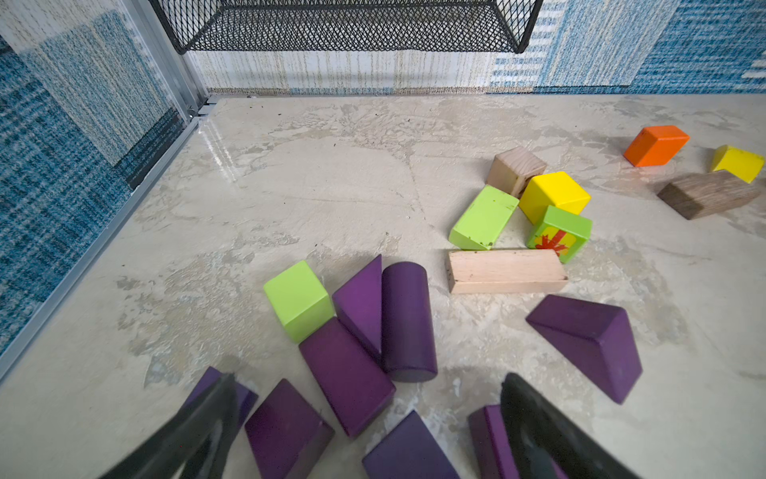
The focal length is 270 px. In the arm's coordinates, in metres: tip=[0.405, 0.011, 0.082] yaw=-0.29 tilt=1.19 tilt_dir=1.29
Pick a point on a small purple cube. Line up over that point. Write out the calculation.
Small purple cube: at (408, 456)
Spot straight below the gripper: (372, 408)
Error right in the image ≈ 0.014 m
Error up in the image ≈ -0.017 m
Image right, in the arm's axes = (cos(yaw), sin(yaw)) = (cos(-0.29), sin(-0.29)) = (0.958, -0.286)
Image up, in the arm's axes = (-sin(yaw), cos(yaw)) = (0.286, 0.958)
Move = error right · image right + error up · image up = 0.014 · (0.958, -0.286) + (-0.017) · (0.286, 0.958) = (0.009, -0.020) m
Goal = tip + move = (0.405, 0.011) + (0.009, -0.020) = (0.414, -0.009) m
Length of the move = √(0.009² + (-0.020)²) = 0.022 m
Lined up before the move (within 0.02 m)? 0.022 ≥ 0.02, so no
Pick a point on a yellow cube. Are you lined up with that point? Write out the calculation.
Yellow cube: at (551, 188)
Spot straight below the gripper: (372, 408)
Error right in the image ≈ 0.137 m
Error up in the image ≈ 0.132 m
Image right, in the arm's axes = (cos(yaw), sin(yaw)) = (cos(-0.29), sin(-0.29)) = (0.958, -0.286)
Image up, in the arm's axes = (-sin(yaw), cos(yaw)) = (0.286, 0.958)
Move = error right · image right + error up · image up = 0.137 · (0.958, -0.286) + 0.132 · (0.286, 0.958) = (0.169, 0.087) m
Goal = tip + move = (0.405, 0.011) + (0.169, 0.087) = (0.574, 0.098) m
Length of the move = √(0.169² + 0.087²) = 0.190 m
Lined up (within 0.02 m)? 0.190 ≥ 0.02, so no
